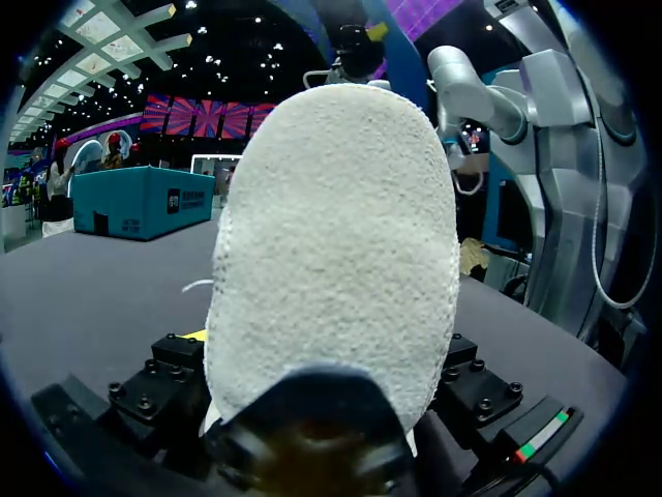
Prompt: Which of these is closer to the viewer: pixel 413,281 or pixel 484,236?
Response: Pixel 413,281.

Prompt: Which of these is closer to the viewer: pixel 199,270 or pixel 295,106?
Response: Pixel 295,106.

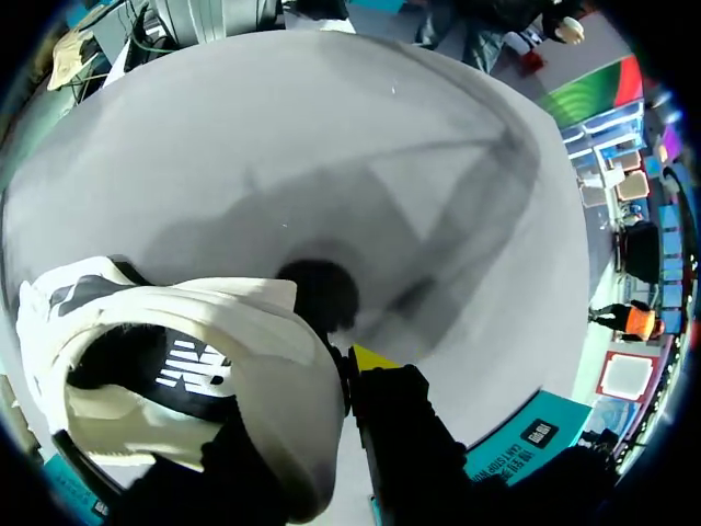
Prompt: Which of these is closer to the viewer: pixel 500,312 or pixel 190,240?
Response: Pixel 190,240.

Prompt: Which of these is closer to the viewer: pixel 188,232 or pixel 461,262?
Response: Pixel 188,232.

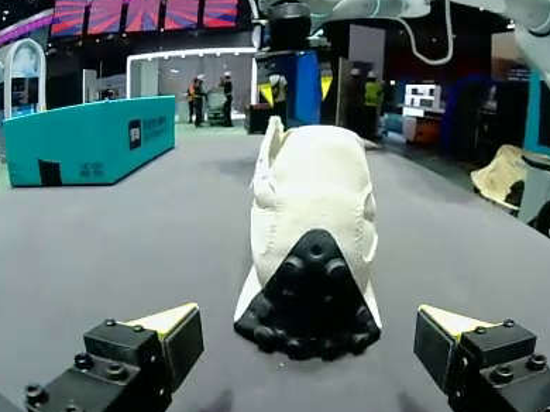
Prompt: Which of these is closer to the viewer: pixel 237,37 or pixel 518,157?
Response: Pixel 518,157.

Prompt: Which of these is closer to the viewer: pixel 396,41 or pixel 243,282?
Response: Pixel 243,282.

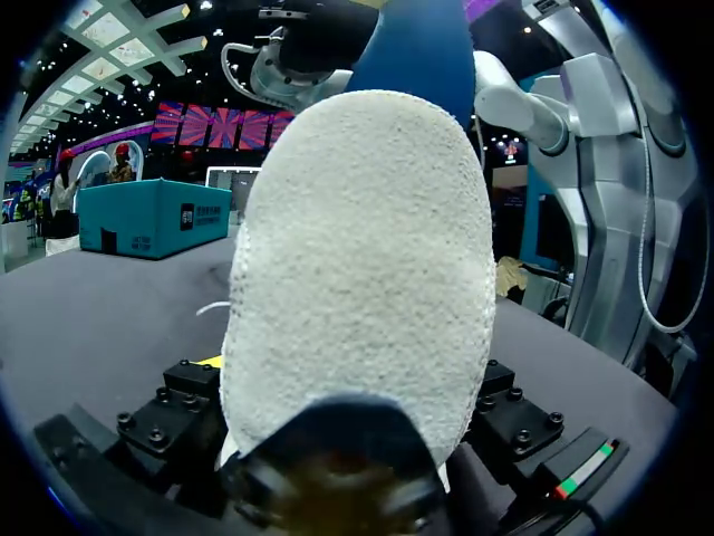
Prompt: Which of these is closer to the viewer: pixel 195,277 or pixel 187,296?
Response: Pixel 187,296.

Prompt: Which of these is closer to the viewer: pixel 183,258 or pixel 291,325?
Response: Pixel 291,325.

